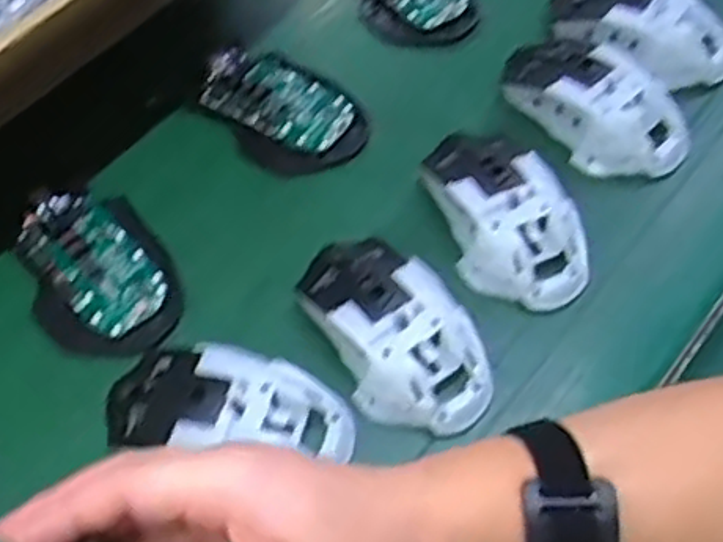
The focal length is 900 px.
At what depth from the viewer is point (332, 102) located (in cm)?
53.8

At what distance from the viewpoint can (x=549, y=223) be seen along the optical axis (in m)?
0.465

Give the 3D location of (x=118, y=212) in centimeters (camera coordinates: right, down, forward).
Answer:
(-13.6, -3.3, 50.4)

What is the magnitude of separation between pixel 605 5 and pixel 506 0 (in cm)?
93.9

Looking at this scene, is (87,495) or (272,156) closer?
(87,495)

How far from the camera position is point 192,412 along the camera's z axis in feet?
1.312

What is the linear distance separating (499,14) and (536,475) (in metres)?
1.213

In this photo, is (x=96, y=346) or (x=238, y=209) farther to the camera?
(x=238, y=209)

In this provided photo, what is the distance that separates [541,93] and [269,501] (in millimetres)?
300

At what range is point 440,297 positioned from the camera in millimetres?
438

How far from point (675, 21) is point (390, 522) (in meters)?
0.355

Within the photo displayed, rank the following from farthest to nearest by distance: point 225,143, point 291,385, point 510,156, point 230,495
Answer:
1. point 225,143
2. point 510,156
3. point 291,385
4. point 230,495

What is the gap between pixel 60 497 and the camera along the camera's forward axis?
1.084 feet

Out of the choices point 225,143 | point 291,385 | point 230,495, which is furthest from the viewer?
point 225,143

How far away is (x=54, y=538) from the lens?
12.62 inches

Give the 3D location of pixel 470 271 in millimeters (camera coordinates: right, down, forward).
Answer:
(57, 0, 469)

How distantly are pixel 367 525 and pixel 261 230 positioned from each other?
0.757ft

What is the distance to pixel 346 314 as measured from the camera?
16.79 inches

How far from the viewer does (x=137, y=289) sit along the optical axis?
46.8cm

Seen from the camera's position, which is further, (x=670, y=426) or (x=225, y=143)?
(x=225, y=143)

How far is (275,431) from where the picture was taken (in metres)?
0.408

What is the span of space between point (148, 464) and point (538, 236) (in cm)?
23.3

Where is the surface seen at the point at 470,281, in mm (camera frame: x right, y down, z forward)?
(57, 6, 471)
